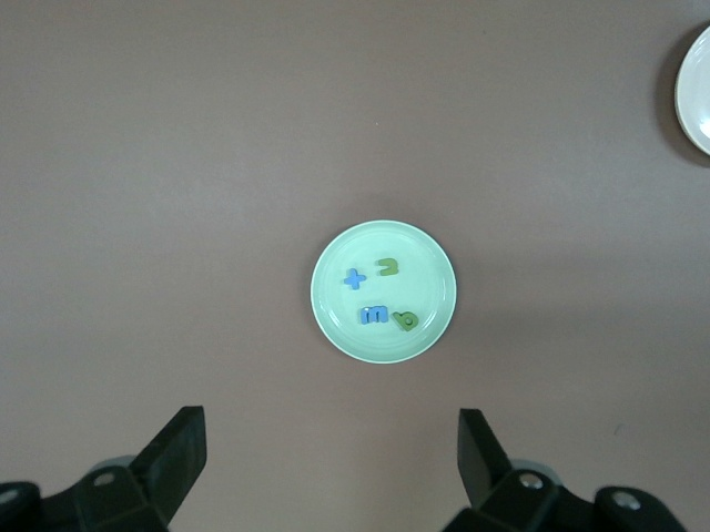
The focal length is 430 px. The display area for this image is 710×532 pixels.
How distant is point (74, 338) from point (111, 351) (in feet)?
0.187

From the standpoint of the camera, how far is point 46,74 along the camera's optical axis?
23.13 inches

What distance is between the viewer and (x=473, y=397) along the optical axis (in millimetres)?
632

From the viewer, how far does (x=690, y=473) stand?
643 mm

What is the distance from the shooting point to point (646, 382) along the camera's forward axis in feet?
2.058

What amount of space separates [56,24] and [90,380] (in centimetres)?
50.2

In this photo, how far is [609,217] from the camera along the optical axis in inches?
23.67

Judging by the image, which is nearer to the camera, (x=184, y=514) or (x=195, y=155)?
(x=195, y=155)

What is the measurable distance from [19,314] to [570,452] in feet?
2.767

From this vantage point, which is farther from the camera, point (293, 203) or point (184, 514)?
point (184, 514)

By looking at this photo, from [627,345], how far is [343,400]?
42.3cm

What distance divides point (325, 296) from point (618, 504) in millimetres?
524

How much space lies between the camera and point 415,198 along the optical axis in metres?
0.602

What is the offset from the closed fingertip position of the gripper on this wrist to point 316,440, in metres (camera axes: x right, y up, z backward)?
(-0.052, -0.193, -0.479)

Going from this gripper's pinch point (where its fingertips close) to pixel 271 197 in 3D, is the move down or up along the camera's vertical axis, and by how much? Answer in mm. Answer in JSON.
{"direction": "up", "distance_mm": 165}

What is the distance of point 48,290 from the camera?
622 mm

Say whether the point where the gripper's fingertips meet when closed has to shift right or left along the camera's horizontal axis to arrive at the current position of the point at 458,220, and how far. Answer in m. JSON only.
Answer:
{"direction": "right", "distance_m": 0.151}

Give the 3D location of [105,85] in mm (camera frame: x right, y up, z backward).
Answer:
(-349, 256, -588)

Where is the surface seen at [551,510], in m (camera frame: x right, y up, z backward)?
(0.044, -0.054, -0.097)

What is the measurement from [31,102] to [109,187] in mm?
154

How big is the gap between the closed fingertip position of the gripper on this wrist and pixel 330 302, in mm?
448

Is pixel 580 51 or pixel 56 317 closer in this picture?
pixel 580 51

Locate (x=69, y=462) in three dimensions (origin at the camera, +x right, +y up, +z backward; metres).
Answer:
(-0.442, -0.294, -0.652)

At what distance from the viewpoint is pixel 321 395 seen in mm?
635

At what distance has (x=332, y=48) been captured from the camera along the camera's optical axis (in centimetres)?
58.0
